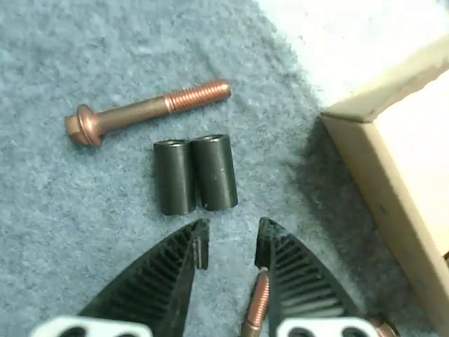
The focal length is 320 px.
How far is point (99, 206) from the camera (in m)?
0.165
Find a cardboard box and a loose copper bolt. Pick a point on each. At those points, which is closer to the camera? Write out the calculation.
Cardboard box: at (379, 176), depth ≈ 12.2 cm
Loose copper bolt: at (148, 111), depth ≈ 14.5 cm
Compare the depths: 12.2 < 14.5
Answer: cardboard box
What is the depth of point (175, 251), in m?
0.106
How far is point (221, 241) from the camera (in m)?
0.172
